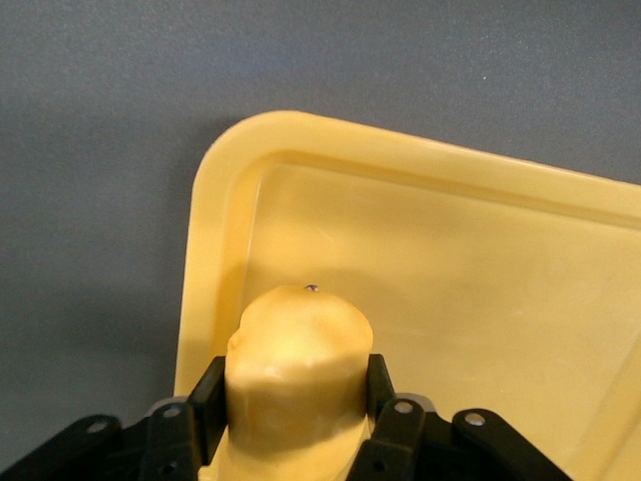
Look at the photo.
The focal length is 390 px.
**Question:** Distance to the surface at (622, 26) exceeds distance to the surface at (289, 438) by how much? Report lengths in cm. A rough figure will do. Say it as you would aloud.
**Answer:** four centimetres

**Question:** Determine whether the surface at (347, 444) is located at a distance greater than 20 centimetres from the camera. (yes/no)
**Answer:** no

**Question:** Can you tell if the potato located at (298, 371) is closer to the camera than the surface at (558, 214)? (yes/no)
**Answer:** yes

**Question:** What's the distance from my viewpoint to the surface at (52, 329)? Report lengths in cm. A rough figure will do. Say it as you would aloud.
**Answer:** nineteen centimetres

